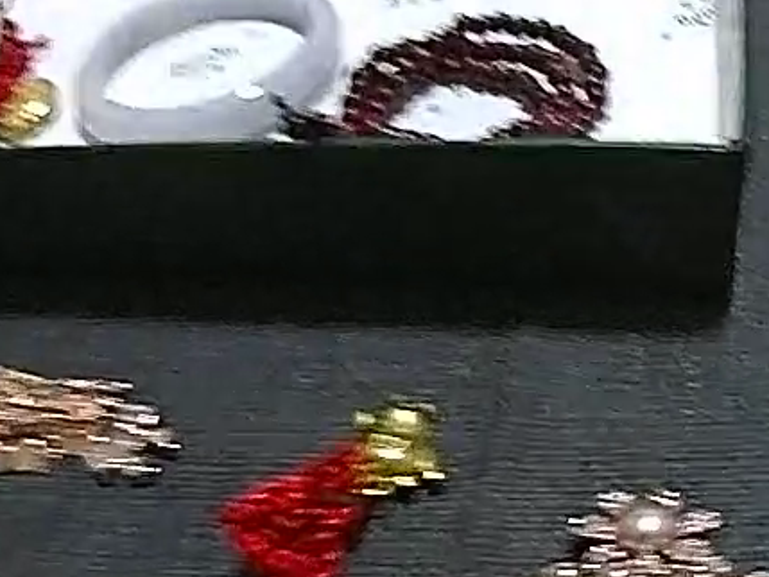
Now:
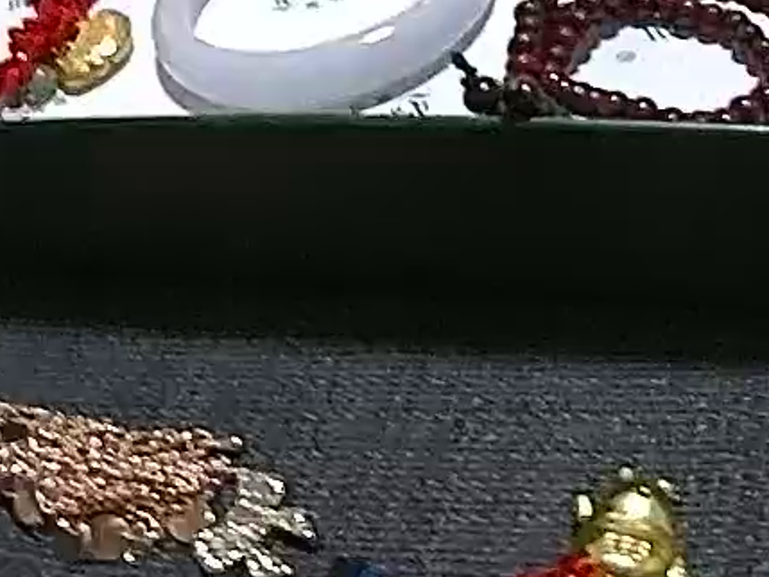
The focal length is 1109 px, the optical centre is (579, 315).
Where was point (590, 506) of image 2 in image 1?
[368, 418]
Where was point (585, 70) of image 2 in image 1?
[398, 119]
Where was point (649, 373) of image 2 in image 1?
[426, 333]
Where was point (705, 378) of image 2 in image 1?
[468, 336]
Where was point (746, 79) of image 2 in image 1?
[515, 118]
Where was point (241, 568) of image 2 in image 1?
[121, 472]
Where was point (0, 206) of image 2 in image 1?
out of view
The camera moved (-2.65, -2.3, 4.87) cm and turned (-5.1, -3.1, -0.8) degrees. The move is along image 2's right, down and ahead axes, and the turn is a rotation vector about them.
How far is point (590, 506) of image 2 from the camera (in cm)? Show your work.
Same point in image 1: (368, 418)
Lens distortion: small
With the camera's turn undone = (368, 418) rotated by (5.1, 3.1, 0.8) degrees = (430, 316)
Shift in y = 316 − 506 = -190 px
Pixels from centre = 316 − 315 = 1 px
Depth = (focal length × move down − pixels from centre × move ahead) / shift = (1109 × (-2.3) − 1 × 4.87) / (-190) = (-2550.7 − 4.87) / (-190) = -2555.57 / (-190) = 13.5 cm
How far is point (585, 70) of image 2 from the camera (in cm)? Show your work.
Same point in image 1: (398, 119)
Lens distortion: small
With the camera's turn undone = (398, 119) rotated by (5.1, 3.1, 0.8) degrees = (460, 15)
Shift in x = 460 − 585 = -125 px
Pixels from centre = 460 − 579 = -119 px
Depth = (focal length × move right − pixels from centre × move ahead) / shift = (1109 × (-2.65) − (-119) × 4.87) / (-125) = (-2938.85 − (-579.53)) / (-125) = -2359.32 / (-125) = 18.9 cm
